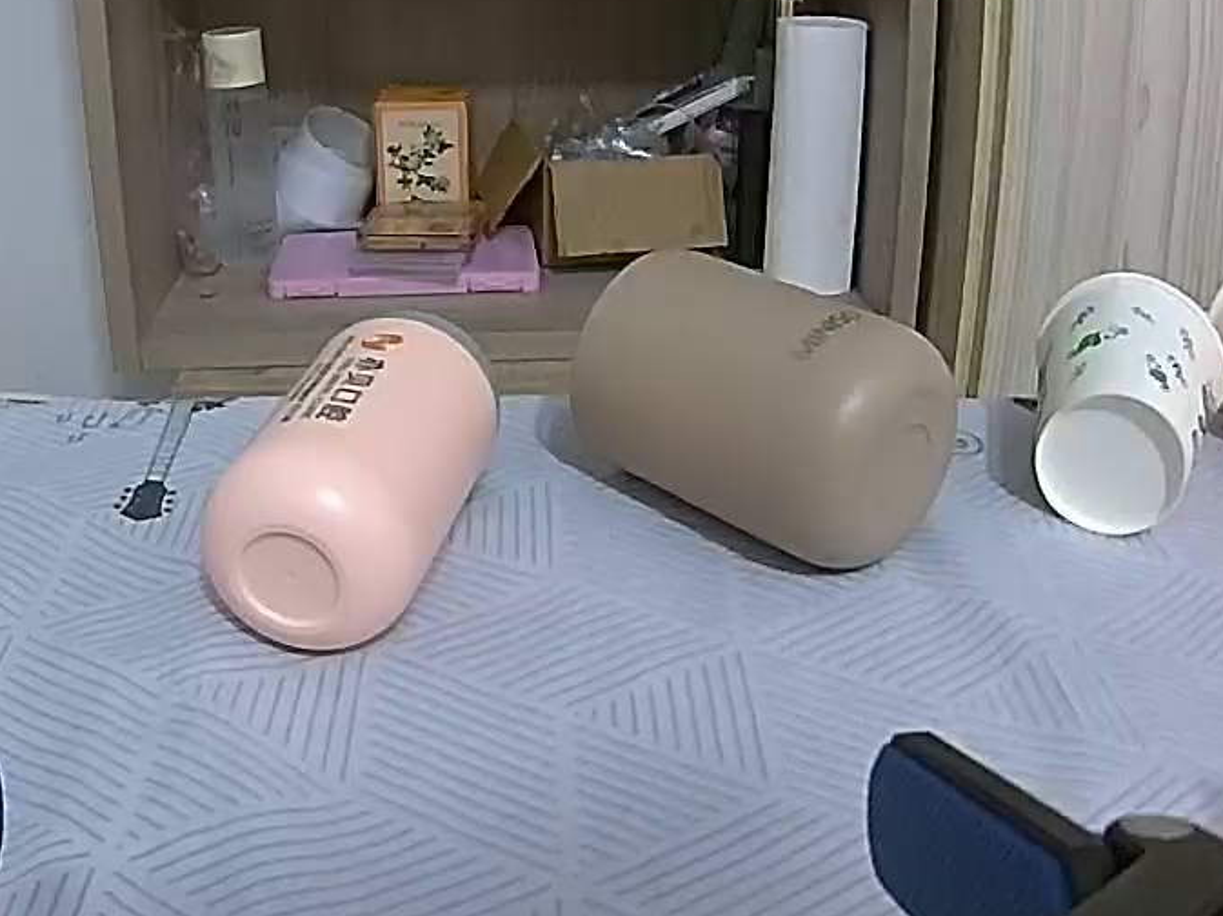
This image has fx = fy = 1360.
Which way would a fan aimed from the white leaf-print paper cup at (1129, 424) at the taupe cup at (764, 431) push the air, right or left as seen by the camera?
Answer:
left
If the pink cup at (346, 486) were shoved sideways into the taupe cup at (764, 431), which side of the pink cup at (346, 486) would take the hit, left or right, as the camera sees it?
Answer:
right
Approaching the white leaf-print paper cup at (1129, 424) to sweep it apart from the pink cup at (346, 486): come at it from the left or right, in camera terms?
Answer:
left
